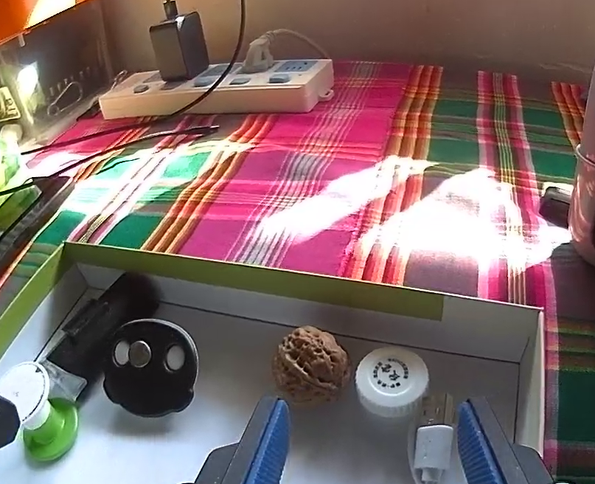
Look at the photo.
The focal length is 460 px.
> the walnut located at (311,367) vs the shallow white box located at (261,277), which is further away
The more distant is the shallow white box.
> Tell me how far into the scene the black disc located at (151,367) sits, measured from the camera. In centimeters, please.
17.9 cm.
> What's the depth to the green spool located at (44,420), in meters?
Its depth is about 0.164 m.
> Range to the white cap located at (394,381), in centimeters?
I'd say 15.4 cm.
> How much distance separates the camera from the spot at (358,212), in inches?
Somewhere near 10.3 in.
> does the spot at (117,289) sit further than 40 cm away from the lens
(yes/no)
no
